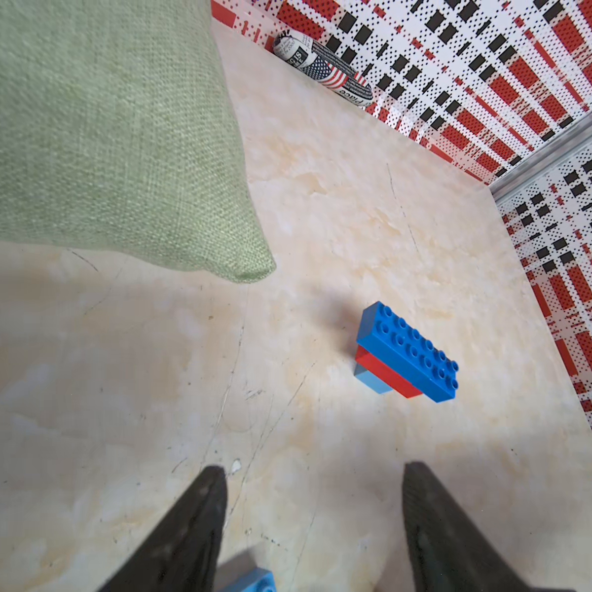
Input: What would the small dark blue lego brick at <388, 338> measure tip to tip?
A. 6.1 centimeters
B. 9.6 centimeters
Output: B. 9.6 centimeters
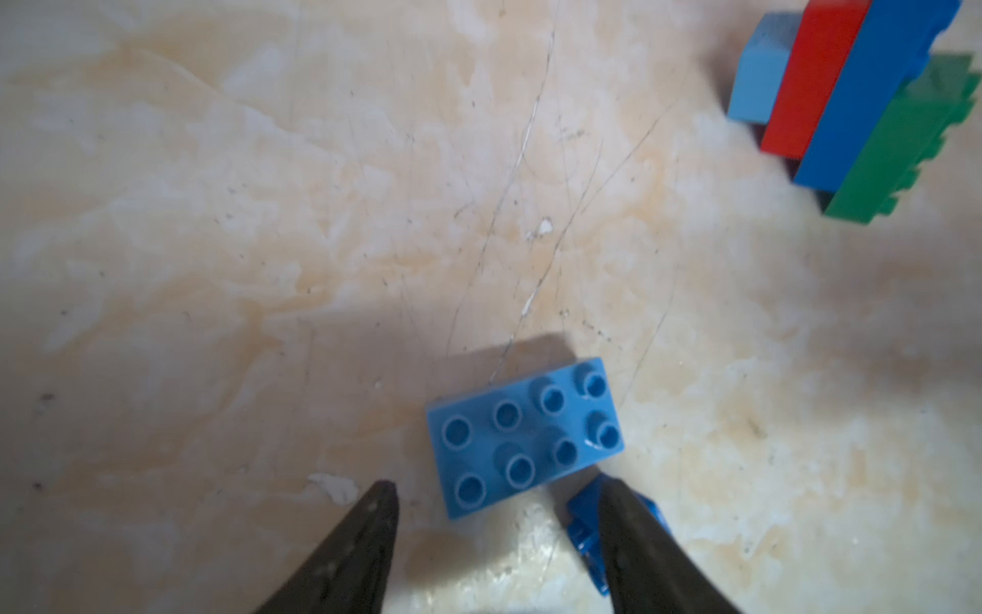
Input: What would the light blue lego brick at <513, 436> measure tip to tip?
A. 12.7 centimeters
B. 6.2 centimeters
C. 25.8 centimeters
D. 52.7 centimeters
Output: B. 6.2 centimeters
